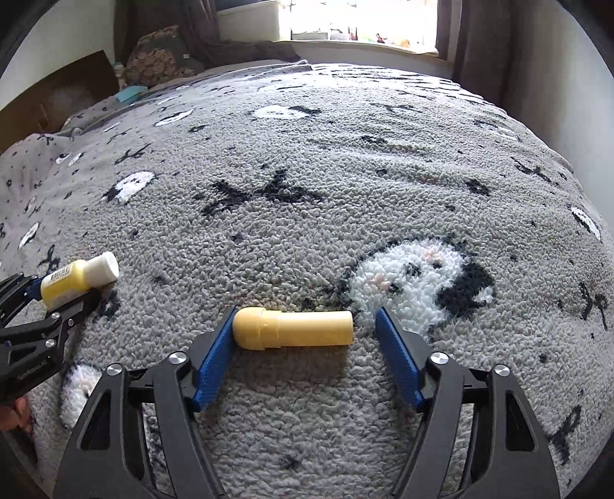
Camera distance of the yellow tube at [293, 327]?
About 9.8 cm.
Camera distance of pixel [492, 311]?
About 10.4 cm.
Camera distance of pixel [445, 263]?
About 12.7 cm.
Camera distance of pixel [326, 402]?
About 8.8 cm.
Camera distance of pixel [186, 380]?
About 6.3 cm.
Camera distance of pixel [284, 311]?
About 11.6 cm.
